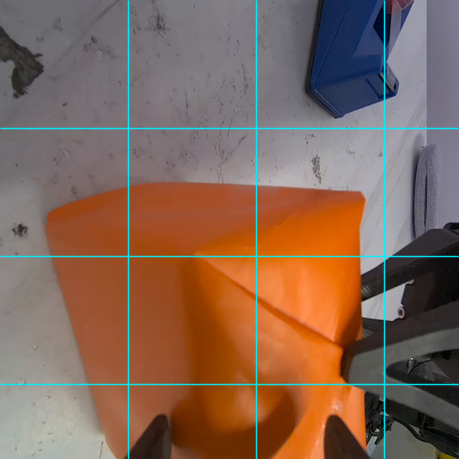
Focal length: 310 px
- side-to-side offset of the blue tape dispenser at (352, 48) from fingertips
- right: 90 mm
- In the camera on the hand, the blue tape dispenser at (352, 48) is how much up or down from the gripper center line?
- up: 118 mm
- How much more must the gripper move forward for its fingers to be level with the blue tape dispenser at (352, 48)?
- 245 mm
